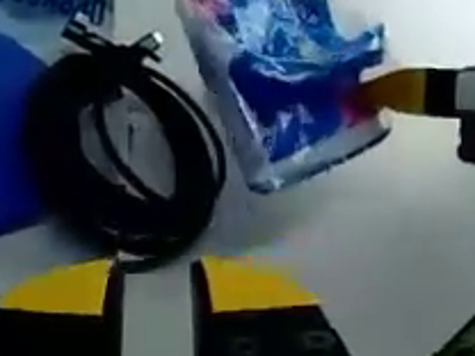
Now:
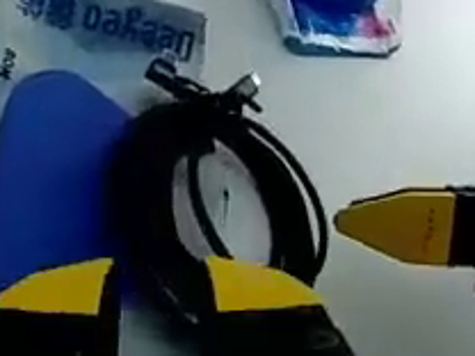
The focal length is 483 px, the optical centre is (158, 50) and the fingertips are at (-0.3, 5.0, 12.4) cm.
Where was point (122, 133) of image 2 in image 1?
[39, 79]
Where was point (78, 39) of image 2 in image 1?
[7, 9]
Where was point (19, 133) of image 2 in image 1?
out of view
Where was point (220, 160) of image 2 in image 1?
[126, 104]
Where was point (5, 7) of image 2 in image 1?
out of view
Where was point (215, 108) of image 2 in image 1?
[120, 58]
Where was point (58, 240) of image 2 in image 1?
out of view
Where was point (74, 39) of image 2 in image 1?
[4, 10]
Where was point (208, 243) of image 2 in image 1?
[116, 167]
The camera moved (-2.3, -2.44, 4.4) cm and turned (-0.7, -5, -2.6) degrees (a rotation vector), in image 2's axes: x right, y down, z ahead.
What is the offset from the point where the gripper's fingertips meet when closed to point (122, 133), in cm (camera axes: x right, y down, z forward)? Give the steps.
Same point in image 1: (39, 79)
Lens distortion: small
Corrected for the turn = (39, 79) rotated by (0.7, 5, 2.6) degrees = (82, 68)
Shift in y = 68 - 133 = -65 px
Pixels from centre = 68 - 50 = 18 px
Depth = (focal length * move down - pixels from centre * move ahead) / shift = (483 * (-2.44) - 18 * 4.4) / (-65) = (-1178.52 - 79.2) / (-65) = -1257.72 / (-65) = 19.3 cm
Right of the camera = (x - centre x) * depth / focal length = (122 - 158) * 19.3 / 483 = -1.4 cm
Down from the camera = (y - centre y) * depth / focal length = (133 - 50) * 19.3 / 483 = 3.3 cm
Offset = (right, down, depth) - fingertips = (-1.4, 3.3, 19.3) - (-0.3, 5.0, 12.4) = (-1.1, -1.7, 6.9) cm
Would closing now pinch that exact spot? no
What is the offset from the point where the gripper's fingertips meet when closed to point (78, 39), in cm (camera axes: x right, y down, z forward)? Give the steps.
Same point in image 1: (7, 9)
Lens distortion: small
Corrected for the turn = (7, 9) rotated by (0.7, 5, 2.6) degrees = (54, -2)
Shift in y = -2 - 39 = -41 px
Pixels from centre = -2 - 50 = -52 px
Depth = (focal length * move down - pixels from centre * move ahead) / shift = (483 * (-2.44) - (-52) * 4.4) / (-41) = (-1178.52 - (-228.8)) / (-41) = -949.72 / (-41) = 23.2 cm
Right of the camera = (x - centre x) * depth / focal length = (78 - 158) * 23.2 / 483 = -3.8 cm
Down from the camera = (y - centre y) * depth / focal length = (39 - 50) * 23.2 / 483 = -0.5 cm
Offset = (right, down, depth) - fingertips = (-3.8, -0.5, 23.2) - (-0.3, 5.0, 12.4) = (-3.5, -5.5, 10.8) cm
Would closing now pinch that exact spot? no
